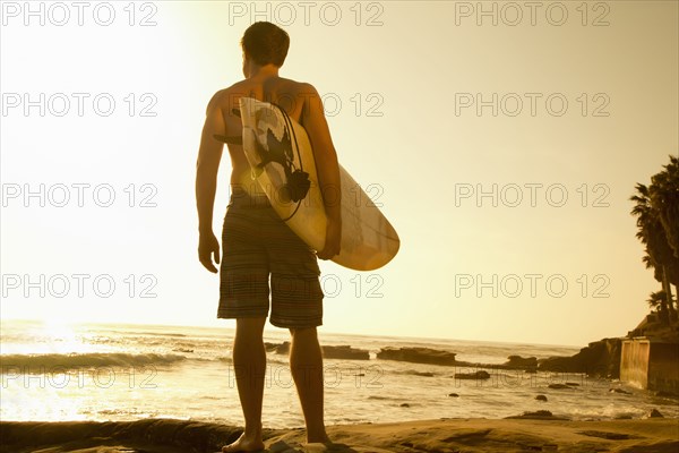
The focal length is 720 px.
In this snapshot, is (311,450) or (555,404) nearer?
(311,450)

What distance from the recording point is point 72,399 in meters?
19.7

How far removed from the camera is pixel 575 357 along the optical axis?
6353 centimetres

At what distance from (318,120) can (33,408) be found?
15.5m

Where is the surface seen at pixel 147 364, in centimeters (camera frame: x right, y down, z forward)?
(-983, 705, 3700)

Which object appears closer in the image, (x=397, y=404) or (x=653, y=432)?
(x=653, y=432)

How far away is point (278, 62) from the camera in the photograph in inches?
164

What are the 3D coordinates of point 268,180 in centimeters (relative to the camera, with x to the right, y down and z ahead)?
(-38, -24, 383)

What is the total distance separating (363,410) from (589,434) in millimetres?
12018

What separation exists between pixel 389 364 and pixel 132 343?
21.6 meters

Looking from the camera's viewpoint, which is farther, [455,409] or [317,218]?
[455,409]

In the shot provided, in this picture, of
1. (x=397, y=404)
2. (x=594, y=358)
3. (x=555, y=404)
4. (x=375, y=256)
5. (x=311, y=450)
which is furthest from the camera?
(x=594, y=358)

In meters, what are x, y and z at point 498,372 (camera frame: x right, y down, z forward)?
(12.01, 10.99, 54.53)

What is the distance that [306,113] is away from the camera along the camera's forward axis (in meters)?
4.02

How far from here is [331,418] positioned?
542 inches

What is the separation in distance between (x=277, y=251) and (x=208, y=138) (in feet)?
2.59

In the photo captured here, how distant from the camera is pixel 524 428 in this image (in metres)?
4.53

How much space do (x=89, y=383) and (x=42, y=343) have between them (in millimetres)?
27268

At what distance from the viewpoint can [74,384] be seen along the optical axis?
25.0 metres

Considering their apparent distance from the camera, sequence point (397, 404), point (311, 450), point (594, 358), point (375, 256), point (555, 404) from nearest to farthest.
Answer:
1. point (311, 450)
2. point (375, 256)
3. point (397, 404)
4. point (555, 404)
5. point (594, 358)

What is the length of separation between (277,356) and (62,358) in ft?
88.8

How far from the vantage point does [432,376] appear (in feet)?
132

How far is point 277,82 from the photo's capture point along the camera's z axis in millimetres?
4043
